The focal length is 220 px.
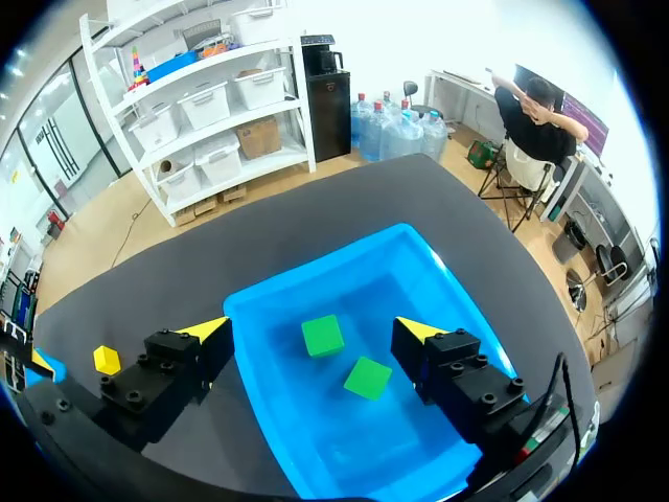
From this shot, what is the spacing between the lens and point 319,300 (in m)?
0.21

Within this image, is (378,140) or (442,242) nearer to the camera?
(442,242)

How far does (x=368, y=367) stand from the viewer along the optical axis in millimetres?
149

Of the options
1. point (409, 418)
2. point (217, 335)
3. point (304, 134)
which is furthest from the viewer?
point (304, 134)

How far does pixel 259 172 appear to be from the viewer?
4.564ft

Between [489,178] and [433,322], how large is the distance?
73.86 inches

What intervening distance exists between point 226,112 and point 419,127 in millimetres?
1167

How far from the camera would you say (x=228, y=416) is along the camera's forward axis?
0.498ft

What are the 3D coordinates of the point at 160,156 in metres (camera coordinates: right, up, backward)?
(-0.926, 0.506, -0.957)

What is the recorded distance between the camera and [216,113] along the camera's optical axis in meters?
0.99

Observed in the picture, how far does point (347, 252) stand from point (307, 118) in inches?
52.19

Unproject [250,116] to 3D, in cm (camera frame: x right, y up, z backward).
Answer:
(-40.2, 72.7, -106.9)

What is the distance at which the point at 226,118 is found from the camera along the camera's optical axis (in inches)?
41.14

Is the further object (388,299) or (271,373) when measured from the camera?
(388,299)

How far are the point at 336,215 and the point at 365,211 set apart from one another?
1.61 inches

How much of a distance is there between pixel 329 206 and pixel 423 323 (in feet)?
0.64

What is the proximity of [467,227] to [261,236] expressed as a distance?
288mm

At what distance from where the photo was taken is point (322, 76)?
1118 millimetres

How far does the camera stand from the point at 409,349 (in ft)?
0.31

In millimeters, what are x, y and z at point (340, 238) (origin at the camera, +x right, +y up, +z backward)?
(24, 6, -272)

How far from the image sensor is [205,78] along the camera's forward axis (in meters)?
1.07

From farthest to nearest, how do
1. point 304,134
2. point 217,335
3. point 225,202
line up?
point 225,202 > point 304,134 > point 217,335

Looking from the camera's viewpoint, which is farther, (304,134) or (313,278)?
(304,134)
